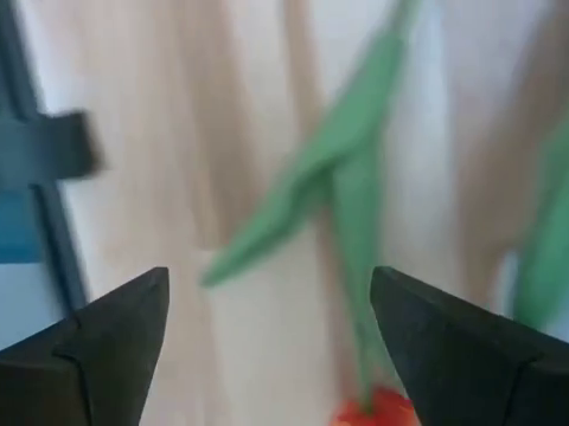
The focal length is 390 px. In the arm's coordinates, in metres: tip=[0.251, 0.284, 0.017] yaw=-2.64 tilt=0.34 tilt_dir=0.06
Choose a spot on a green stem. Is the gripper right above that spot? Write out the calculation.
Green stem: at (340, 202)
Going straight down, the gripper lands at: (288, 252)
Error right in the image ≈ 0.016 m
Error up in the image ≈ 0.020 m
Image right, in the arm's axes = (cos(yaw), sin(yaw)) = (cos(-2.64), sin(-2.64)) = (-0.877, -0.481)
Image up, in the arm's axes = (-sin(yaw), cos(yaw)) = (0.481, -0.877)
Move = error right · image right + error up · image up = 0.016 · (-0.877, -0.481) + 0.020 · (0.481, -0.877) = (-0.004, -0.025) m
Goal = tip + move = (0.251, 0.284) + (-0.004, -0.025) = (0.247, 0.259) m
Distance to move = √((-0.004)² + (-0.025)²) = 0.025 m
Lined up (within 0.02 m)? 0.025 ≥ 0.02, so no
